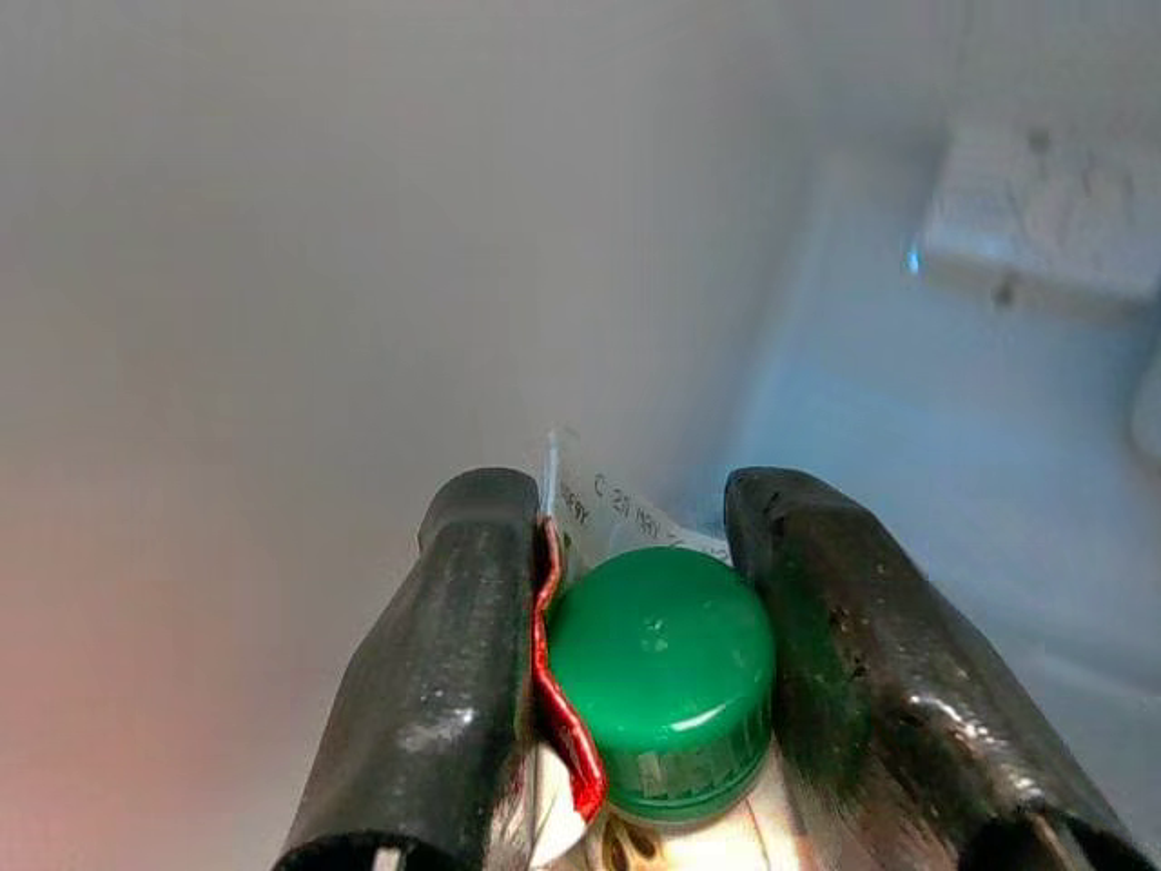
is the round green screw cap located at 659,636 thinner than 3.6 centimeters across
a) No
b) Yes
b
Estimate depth: the round green screw cap located at 659,636.
a) 7.3 centimeters
b) 14.8 centimeters
a
